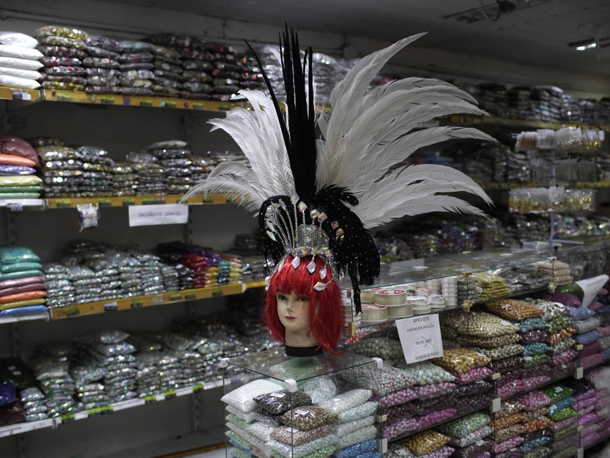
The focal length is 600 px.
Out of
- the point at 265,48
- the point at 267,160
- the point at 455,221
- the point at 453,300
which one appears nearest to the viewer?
the point at 267,160

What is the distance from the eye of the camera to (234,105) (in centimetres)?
418

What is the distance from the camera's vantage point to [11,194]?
11.1 ft

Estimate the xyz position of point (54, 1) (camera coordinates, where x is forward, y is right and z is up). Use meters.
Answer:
(3.94, -1.63, 1.48)

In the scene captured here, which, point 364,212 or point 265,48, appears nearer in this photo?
point 364,212

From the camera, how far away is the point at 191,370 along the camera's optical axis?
4009 mm

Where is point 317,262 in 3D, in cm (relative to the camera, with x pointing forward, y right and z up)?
(235, 5, -13)

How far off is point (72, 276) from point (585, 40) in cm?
519

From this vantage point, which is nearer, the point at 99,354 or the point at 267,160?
the point at 267,160

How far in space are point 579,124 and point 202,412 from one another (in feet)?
16.6

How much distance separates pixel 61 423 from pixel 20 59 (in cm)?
207

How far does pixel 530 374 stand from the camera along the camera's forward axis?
10.8 ft

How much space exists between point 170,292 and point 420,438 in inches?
76.1

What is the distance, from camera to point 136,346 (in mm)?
4092

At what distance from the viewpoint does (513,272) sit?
337 centimetres

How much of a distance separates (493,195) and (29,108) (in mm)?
4789

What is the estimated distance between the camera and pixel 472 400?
2.94m

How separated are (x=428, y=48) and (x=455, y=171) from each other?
3.88m

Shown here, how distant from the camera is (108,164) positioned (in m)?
3.77

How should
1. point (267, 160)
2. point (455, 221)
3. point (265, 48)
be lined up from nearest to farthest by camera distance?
point (267, 160) → point (265, 48) → point (455, 221)

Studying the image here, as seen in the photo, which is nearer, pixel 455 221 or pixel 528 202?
pixel 528 202

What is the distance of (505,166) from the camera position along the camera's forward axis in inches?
238

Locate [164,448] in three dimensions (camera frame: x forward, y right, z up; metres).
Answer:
(4.39, -1.02, -1.59)
